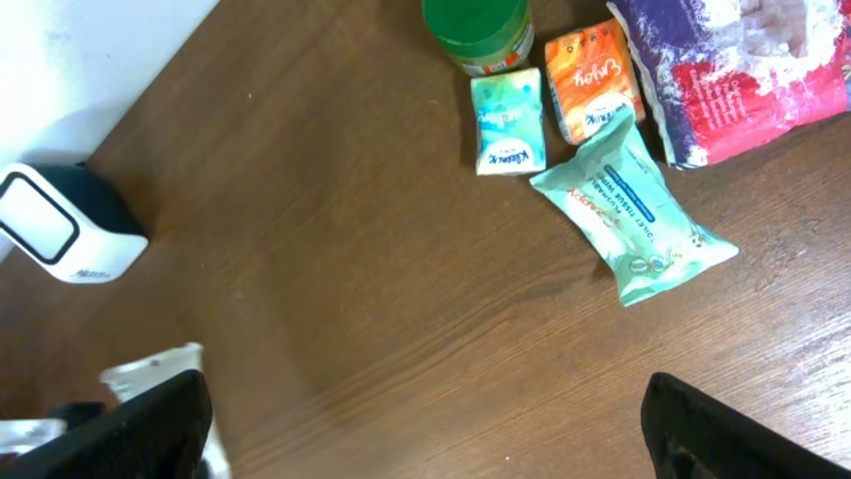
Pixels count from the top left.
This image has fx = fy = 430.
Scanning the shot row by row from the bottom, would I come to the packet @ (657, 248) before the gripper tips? No.
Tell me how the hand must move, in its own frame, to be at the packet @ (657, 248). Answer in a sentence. Move the gripper 15.8 cm right, 5.5 cm down and 19.1 cm forward.
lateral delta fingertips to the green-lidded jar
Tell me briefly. Roughly 3.7 cm right.
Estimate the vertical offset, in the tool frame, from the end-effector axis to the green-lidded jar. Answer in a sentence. I'd say 7.9 cm up.
